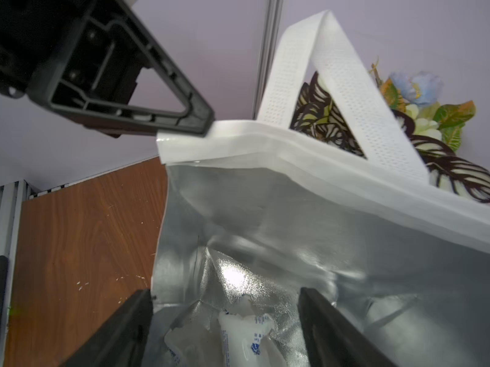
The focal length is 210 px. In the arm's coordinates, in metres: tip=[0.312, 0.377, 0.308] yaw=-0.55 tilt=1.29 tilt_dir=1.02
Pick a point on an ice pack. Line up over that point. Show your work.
Ice pack: pixel (244, 333)
Spot straight below the gripper: below the picture
Error right in the picture ≈ 0.038 m
Error up in the picture ≈ 0.038 m
Picture right, in the arm's axes = (cos(yaw), sin(yaw)) = (cos(-0.55), sin(-0.55)) = (0.853, -0.523)
Picture up, in the arm's axes = (-sin(yaw), cos(yaw)) = (0.523, 0.853)
Move = error right × picture right + error up × picture up = 0.038 × (0.853, -0.523) + 0.038 × (0.523, 0.853) = (0.052, 0.013) m
Goal = tip + move = (0.312, 0.377) + (0.052, 0.013) = (0.364, 0.390) m
Distance to move = √(0.052² + 0.013²) = 0.054 m
Lined up before moving (within 0.02 m)? 0.054 ≥ 0.02, so no
